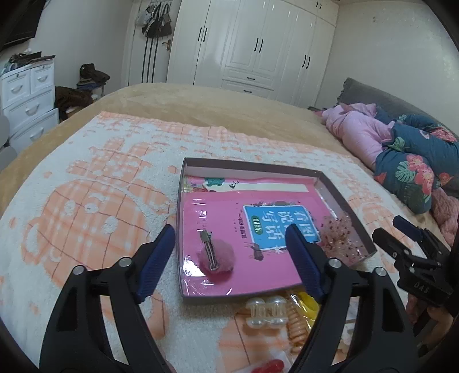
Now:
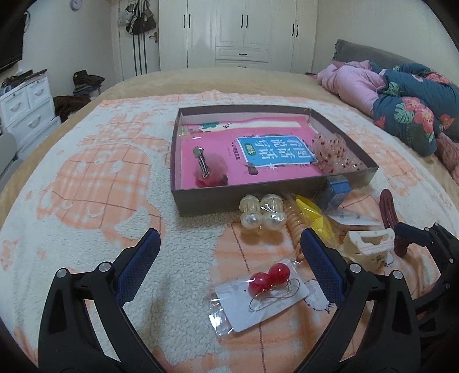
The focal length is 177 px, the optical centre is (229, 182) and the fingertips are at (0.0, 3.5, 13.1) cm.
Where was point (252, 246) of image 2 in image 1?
[252, 338]
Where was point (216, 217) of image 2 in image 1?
[220, 308]
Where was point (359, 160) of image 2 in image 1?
[360, 242]
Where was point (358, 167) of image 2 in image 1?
[358, 252]
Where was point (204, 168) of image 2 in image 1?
[211, 259]
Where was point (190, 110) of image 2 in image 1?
[196, 161]
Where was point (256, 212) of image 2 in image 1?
[261, 316]
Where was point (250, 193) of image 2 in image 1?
[258, 296]
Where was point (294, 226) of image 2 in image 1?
[293, 326]
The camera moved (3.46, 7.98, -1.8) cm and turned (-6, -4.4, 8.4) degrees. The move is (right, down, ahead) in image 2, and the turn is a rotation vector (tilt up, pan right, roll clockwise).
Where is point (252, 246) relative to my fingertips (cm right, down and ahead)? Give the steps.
Same point in image 1: (252, 338)
Lens distortion: too large to triangulate
Depth: about 15.6 cm
Right of the camera: about 2.2 cm
Down from the camera: about 5.9 cm
From the fingertips = (right, down, depth) - fingertips = (2.2, 5.9, 15.6) - (0.0, 3.5, 13.1) = (2.2, 2.4, 2.5) cm
Would the fingertips close on that exact spot? no
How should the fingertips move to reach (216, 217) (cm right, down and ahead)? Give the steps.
Same point in image 1: (220, 308)
Lens distortion: too large to triangulate
Depth: about 18.3 cm
Right of the camera = (x - centre x) * depth / focal length = (216 - 229) * 18.3 / 177 = -1.3 cm
Down from the camera = (y - centre y) * depth / focal length = (217 - 182) * 18.3 / 177 = 3.6 cm
From the fingertips = (right, down, depth) - fingertips = (-1.3, 3.6, 18.3) - (0.0, 3.5, 13.1) = (-1.3, 0.1, 5.2) cm
Would the fingertips close on that exact spot? no
